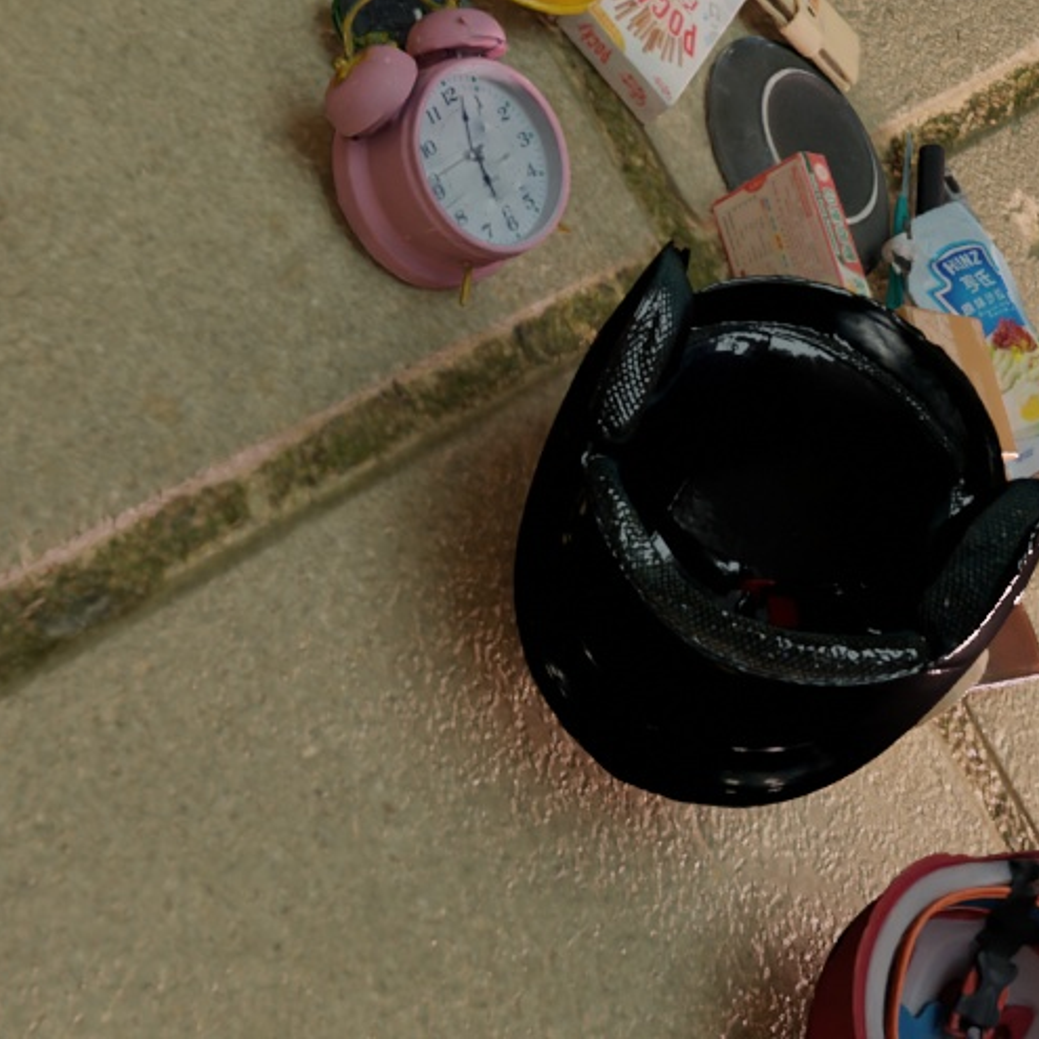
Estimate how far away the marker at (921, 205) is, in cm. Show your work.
Edge pixels: (929, 143), (929, 281)
True size parallel to the image plane ~ 9.6 cm
Size in the image = 281 - 143 = 138 px
Focal length ~ 1930 px
Distance from the camera = focal length * true size / size in the image = 1930 * 9.6 / 138 = 134.3 cm
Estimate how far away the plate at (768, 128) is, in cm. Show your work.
Edge pixels: (703, 91), (891, 204)
True size parallel to the image plane ~ 14.5 cm
Size in the image = sqrt((891 - 703)**2 + (204 - 91)**2) = 219 px
Distance from the camera = focal length * true size / size in the image = 1930 * 14.5 / 219 = 127.8 cm
